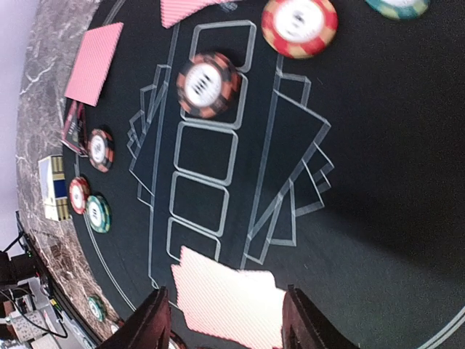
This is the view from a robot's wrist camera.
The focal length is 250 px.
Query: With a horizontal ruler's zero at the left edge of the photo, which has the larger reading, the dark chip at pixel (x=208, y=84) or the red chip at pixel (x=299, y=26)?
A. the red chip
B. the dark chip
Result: A
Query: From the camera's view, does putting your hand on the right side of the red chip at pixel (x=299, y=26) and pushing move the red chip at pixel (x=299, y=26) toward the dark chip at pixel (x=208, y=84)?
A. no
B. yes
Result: B
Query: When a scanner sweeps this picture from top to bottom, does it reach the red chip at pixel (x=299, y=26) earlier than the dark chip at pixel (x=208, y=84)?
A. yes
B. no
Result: A
